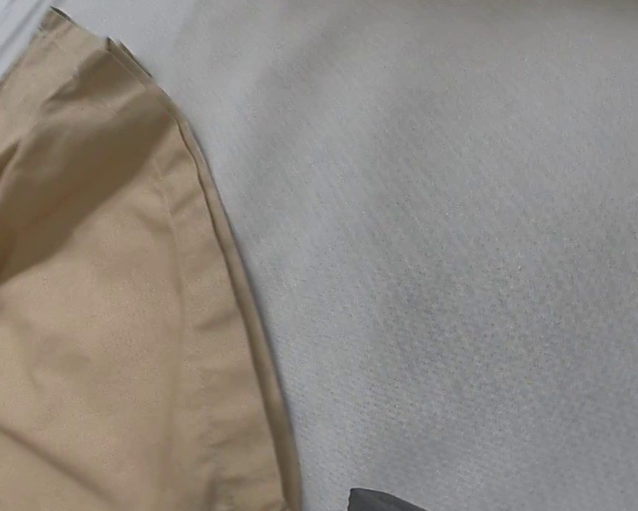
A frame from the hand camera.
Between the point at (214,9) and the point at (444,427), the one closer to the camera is the point at (444,427).
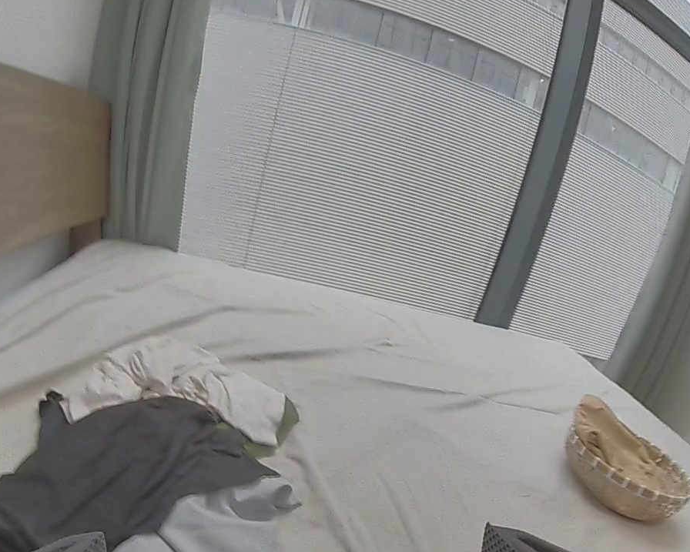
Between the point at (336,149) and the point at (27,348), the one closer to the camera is the point at (27,348).
